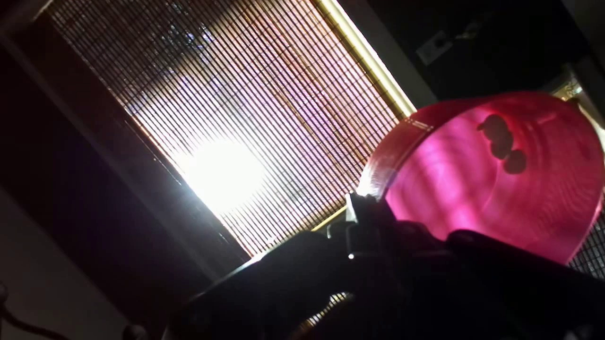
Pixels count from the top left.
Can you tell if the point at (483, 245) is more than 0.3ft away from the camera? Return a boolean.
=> True
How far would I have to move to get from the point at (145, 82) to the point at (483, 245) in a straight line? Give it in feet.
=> 4.8ft
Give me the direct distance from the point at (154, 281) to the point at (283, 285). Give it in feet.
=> 5.4ft
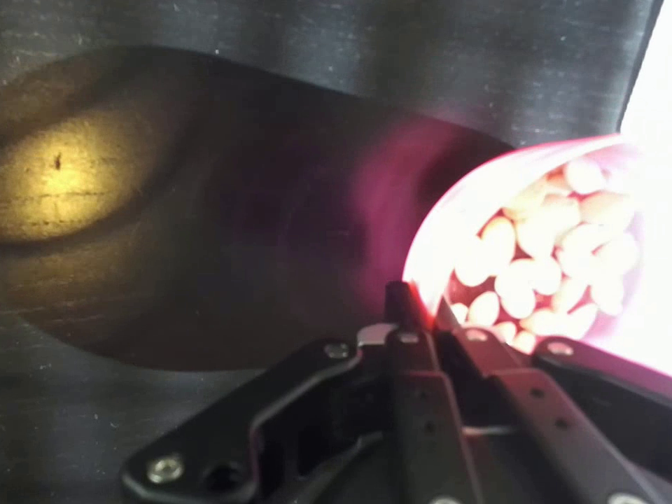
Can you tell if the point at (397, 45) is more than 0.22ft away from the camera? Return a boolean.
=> True
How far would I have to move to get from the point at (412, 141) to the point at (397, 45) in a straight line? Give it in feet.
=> 0.1ft
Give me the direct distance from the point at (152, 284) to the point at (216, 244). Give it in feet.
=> 0.1ft
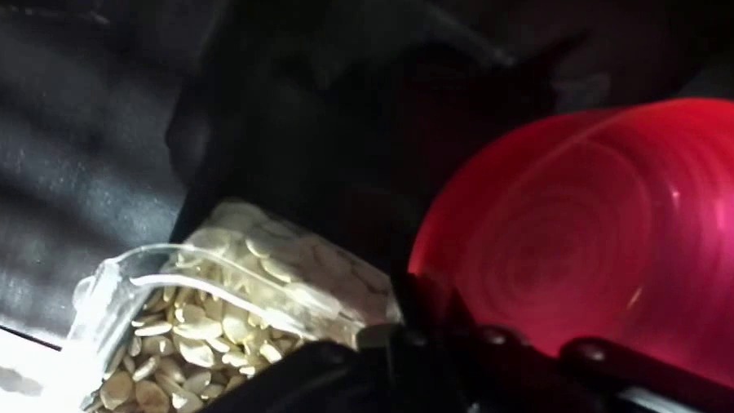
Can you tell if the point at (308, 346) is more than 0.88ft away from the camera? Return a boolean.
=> False
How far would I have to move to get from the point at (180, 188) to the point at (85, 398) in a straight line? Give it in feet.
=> 0.3ft
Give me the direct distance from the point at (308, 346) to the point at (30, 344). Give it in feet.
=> 0.8ft
